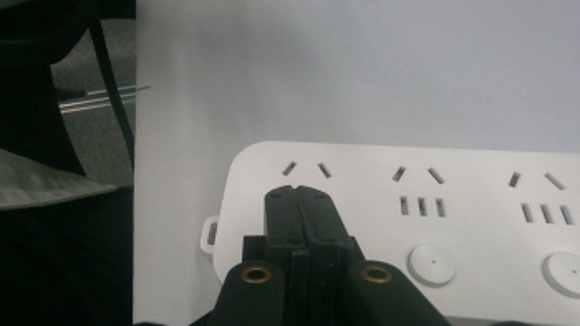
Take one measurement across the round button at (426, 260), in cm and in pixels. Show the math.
Real span ≈ 1.4 cm
Opposite edges: (415, 249), (447, 281)
Apparent span = √((447 − 415)² + (281 − 249)²) = 45 px
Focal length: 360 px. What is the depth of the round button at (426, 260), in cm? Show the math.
Distance = focal length × real span ÷ apparent span = 360 × 1.4 ÷ 45 = 11.2 cm
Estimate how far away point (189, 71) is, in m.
0.230
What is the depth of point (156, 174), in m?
0.186
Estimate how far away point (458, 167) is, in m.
0.140
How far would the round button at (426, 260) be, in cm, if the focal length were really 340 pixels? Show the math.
Distance = focal length × real span ÷ apparent span = 340 × 1.4 ÷ 45 = 10.6 cm
